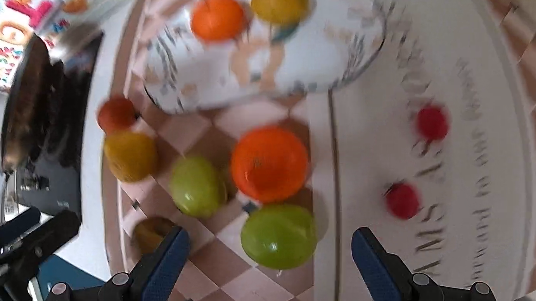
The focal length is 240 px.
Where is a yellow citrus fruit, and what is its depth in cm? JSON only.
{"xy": [130, 151], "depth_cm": 22.1}
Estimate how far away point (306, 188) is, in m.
0.212
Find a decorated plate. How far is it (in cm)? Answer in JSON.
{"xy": [321, 53], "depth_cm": 20.7}
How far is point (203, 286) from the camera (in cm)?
23.8
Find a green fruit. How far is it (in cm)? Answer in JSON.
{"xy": [278, 235], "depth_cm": 16.8}
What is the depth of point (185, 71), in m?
0.257
